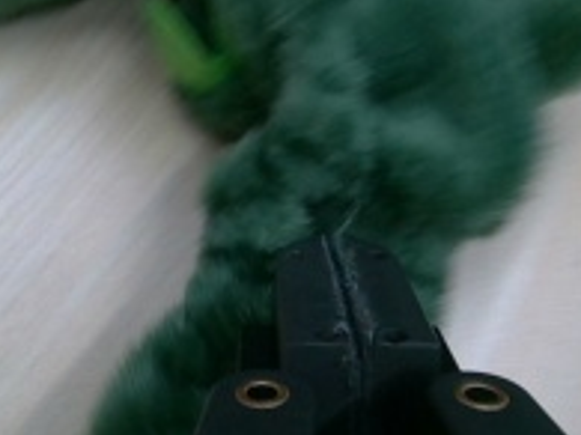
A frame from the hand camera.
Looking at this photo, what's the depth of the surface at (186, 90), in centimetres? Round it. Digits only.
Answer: 15
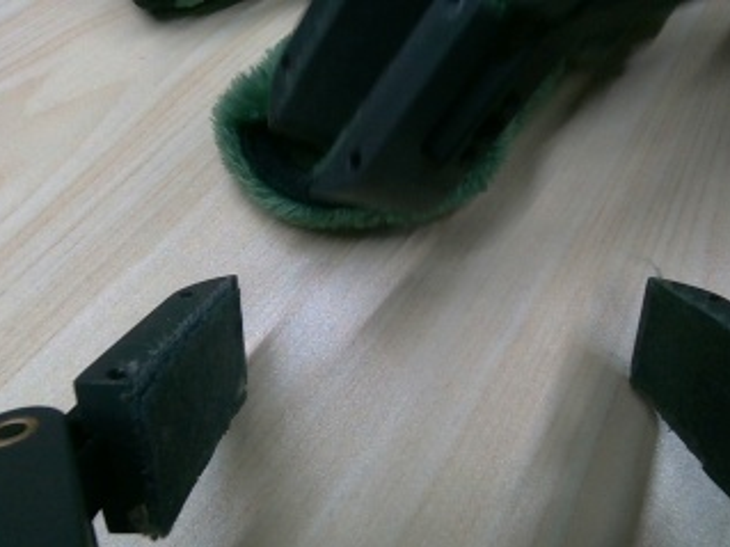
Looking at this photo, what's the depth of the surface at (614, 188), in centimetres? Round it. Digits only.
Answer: 12
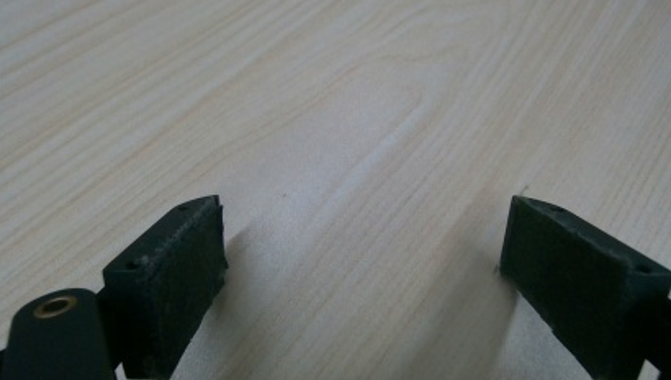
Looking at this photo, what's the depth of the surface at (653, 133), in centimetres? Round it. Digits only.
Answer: 12
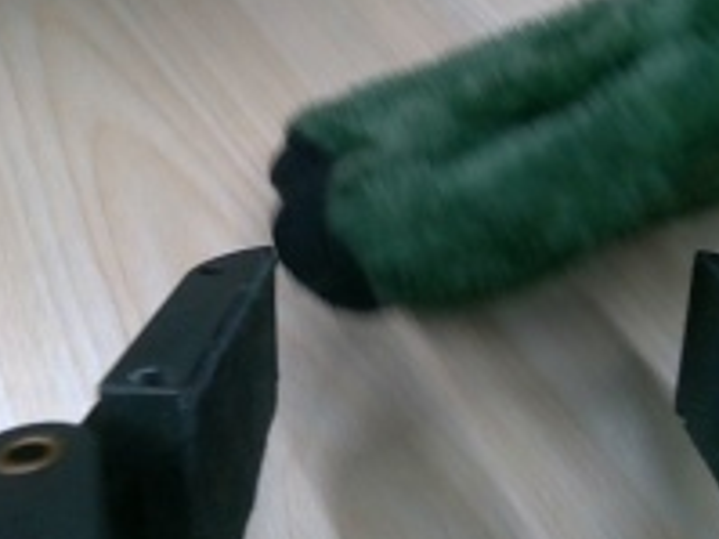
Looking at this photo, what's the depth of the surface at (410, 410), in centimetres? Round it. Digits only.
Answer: 12
